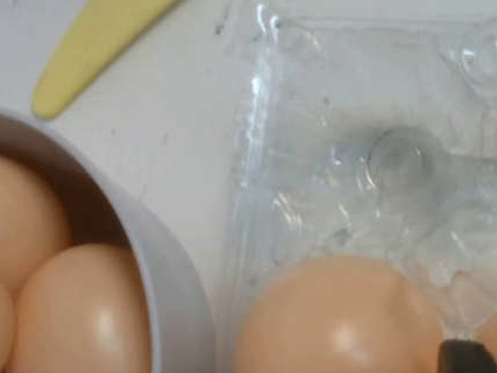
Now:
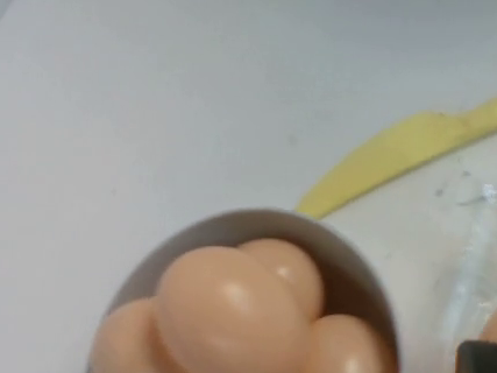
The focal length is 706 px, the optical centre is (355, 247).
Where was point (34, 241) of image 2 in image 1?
out of view
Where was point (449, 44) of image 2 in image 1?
out of view
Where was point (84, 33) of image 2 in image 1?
out of view
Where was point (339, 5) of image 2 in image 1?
out of view
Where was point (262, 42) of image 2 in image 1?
out of view
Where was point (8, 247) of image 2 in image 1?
out of view
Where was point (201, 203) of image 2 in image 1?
out of view
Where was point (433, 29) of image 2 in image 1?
out of view
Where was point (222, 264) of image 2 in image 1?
out of view
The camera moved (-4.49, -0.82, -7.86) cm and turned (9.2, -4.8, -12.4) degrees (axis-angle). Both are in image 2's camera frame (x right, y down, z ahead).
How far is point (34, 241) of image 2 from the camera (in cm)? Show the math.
In image 1: out of view, so can't triangulate
Depth by eye: about 35.0 cm
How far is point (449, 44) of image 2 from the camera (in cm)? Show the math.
In image 1: out of view, so can't triangulate
Depth by eye: about 30.6 cm
